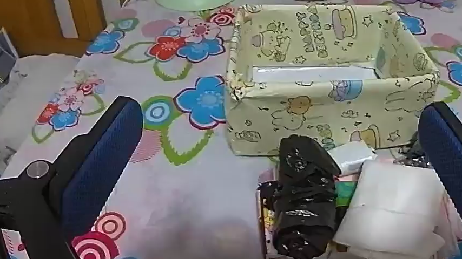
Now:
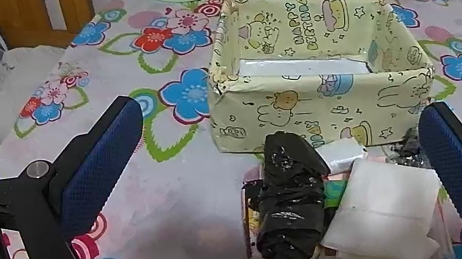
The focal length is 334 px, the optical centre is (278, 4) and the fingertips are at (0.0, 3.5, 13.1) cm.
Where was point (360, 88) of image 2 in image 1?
[369, 93]
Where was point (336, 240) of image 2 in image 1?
[347, 237]
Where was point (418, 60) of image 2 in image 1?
[424, 66]
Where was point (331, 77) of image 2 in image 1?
[341, 83]
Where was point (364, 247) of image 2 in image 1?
[374, 243]
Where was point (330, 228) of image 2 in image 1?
[341, 226]
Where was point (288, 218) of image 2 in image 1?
[302, 216]
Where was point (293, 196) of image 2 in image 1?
[306, 195]
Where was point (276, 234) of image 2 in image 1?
[291, 231]
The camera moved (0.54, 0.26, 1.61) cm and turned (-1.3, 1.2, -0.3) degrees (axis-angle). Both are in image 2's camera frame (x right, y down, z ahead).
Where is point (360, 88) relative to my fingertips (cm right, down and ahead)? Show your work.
Match in image 1: (369, 93)
Lens distortion: small
With the camera's turn undone = (369, 93) rotated by (1.3, -1.2, 0.3) degrees = (361, 85)
Parallax in y = 85 - 88 = -3 px, too small to triangulate
Depth by eye ≈ 26.4 cm
Right of the camera ≈ 6.8 cm
Down from the camera ≈ 6.9 cm
Offset = (right, down, depth) - fingertips = (6.8, 6.9, 26.4) - (0.0, 3.5, 13.1) = (6.8, 3.4, 13.3) cm
Between the fingers? no
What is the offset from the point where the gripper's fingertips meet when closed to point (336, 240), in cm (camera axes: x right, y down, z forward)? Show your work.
Match in image 1: (347, 237)
Lens distortion: large, but it has little effect on this depth
With the camera's turn undone = (347, 237) rotated by (1.3, -1.2, 0.3) degrees = (338, 225)
Parallax in y = 225 - 240 = -15 px
Pixels from centre = 225 - 4 = 221 px
Depth = (focal length * move down - pixels from centre * move ahead) / parallax = (334 * 0.26 - 221 * 1.61) / (-15) = (86.84 - 355.81) / (-15) = -268.97 / (-15) = 17.9 cm
Right of the camera ≈ 3.9 cm
Down from the camera ≈ 15.8 cm
Offset = (right, down, depth) - fingertips = (3.9, 15.8, 17.9) - (0.0, 3.5, 13.1) = (3.9, 12.3, 4.8) cm
Between the fingers? no
